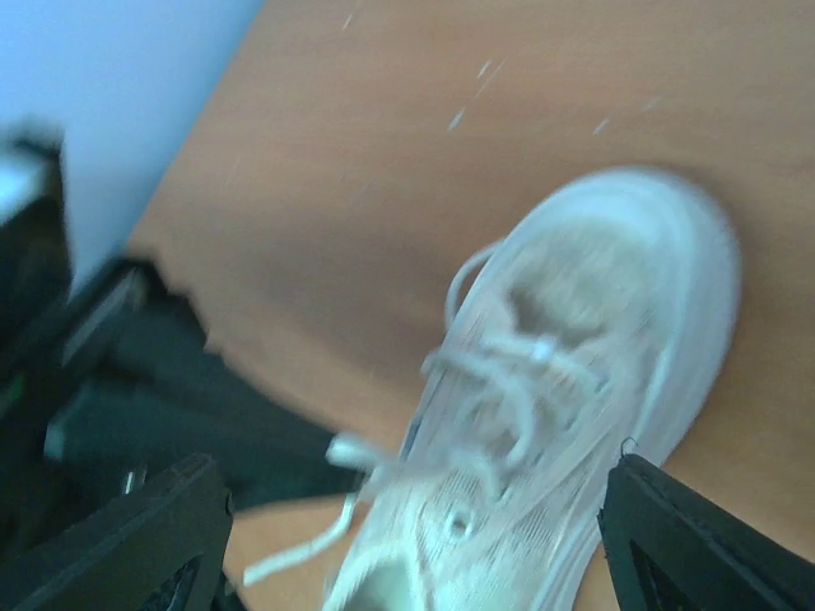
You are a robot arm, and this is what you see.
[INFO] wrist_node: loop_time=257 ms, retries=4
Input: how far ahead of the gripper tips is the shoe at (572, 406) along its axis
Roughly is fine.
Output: 6 centimeters
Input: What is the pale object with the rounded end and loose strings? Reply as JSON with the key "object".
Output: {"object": "shoe"}
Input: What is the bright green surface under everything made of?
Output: The surface isn't green; it's brown and looks like wood.
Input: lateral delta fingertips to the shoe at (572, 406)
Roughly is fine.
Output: 5 centimeters to the right
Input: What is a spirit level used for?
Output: It is used to check whether a surface is perfectly horizontal or vertical.
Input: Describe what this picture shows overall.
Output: A pale lace-up shoe lies on a brown surface, with its laces loose. A dark mechanical part reaches in from the left toward the laces, and black gripper fingers show at the lower edges. The picture is somewhat blurry.
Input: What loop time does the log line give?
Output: 257 ms
